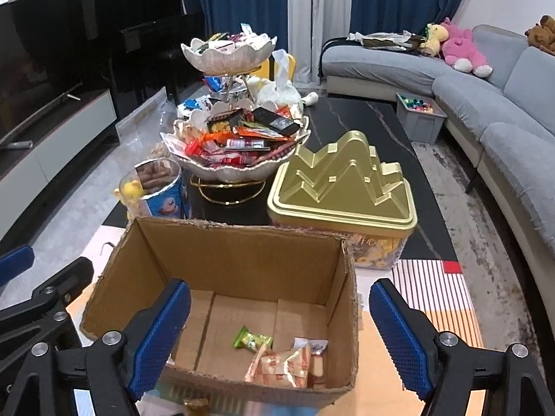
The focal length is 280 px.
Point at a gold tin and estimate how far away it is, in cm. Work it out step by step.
Pixel: (339, 186)
Edge pixels: (287, 162), (415, 227)
Apparent size = sqrt((415 - 287)^2 + (227 - 162)^2) = 144 px
True size: about 19.4 cm
Depth = focal length * true size / apparent size = 280 * 19.4 / 144 = 37.7 cm
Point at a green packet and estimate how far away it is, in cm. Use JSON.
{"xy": [251, 341], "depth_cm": 31.3}
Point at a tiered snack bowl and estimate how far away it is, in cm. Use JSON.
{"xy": [239, 146], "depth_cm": 47.0}
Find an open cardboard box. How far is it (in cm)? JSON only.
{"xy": [230, 300], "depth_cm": 36.5}
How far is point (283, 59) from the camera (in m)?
0.685
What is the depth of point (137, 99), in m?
1.809
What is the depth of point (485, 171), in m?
0.998
